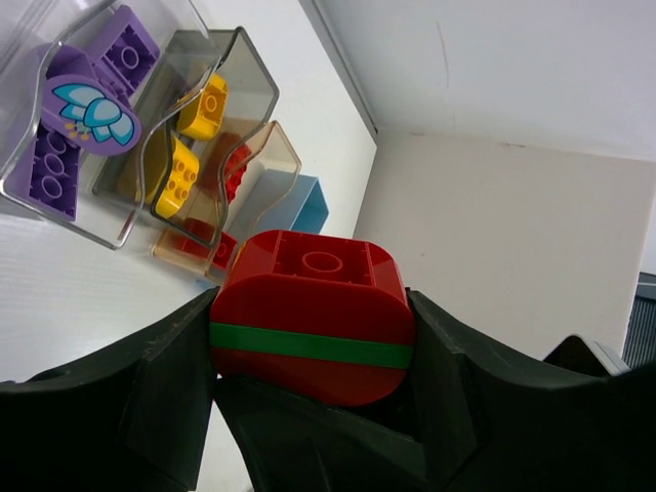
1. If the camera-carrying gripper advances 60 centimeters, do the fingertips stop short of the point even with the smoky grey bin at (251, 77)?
Nope.
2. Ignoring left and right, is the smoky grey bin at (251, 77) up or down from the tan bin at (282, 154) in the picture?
Up.
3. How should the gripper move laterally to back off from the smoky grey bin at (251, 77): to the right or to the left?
Right.
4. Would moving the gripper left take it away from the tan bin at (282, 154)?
Nope.
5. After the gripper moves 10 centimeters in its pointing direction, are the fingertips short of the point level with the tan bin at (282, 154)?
Yep.
